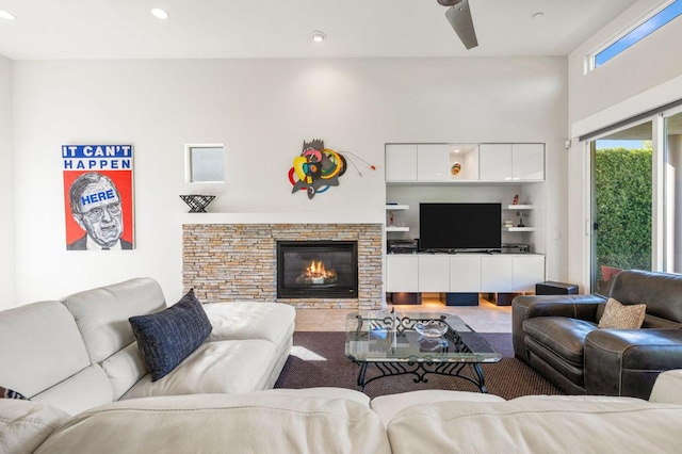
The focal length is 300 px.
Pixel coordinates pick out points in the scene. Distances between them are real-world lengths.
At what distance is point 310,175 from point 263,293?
70.6 inches

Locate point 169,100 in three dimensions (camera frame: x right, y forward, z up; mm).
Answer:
(-2408, 4219, 1778)

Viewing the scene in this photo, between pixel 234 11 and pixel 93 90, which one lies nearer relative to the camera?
pixel 234 11

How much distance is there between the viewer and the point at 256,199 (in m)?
4.25

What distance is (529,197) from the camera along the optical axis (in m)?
4.55

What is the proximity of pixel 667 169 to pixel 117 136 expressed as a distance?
6603 millimetres

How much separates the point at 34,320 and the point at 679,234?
16.1 ft

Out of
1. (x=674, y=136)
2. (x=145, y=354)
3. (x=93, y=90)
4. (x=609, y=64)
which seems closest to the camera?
(x=145, y=354)

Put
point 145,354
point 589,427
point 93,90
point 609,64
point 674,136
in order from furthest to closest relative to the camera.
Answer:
1. point 93,90
2. point 609,64
3. point 674,136
4. point 145,354
5. point 589,427

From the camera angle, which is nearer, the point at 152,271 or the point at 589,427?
the point at 589,427

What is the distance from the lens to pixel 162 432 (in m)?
0.47

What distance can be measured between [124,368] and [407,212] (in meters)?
3.97

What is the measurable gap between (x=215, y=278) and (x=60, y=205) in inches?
96.1

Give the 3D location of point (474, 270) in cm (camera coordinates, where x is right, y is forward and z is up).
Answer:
(190, 426, -61)

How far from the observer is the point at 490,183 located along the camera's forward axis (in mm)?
4488

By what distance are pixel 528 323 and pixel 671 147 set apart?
8.01 feet

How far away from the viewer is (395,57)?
4.18 meters

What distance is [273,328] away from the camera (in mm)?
2141

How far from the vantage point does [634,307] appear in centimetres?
213

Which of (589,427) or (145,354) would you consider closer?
(589,427)

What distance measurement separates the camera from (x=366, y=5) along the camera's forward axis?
320cm

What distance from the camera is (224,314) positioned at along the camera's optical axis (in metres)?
2.36

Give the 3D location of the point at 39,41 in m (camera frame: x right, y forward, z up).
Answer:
(-3.81, 3.79, 2.35)
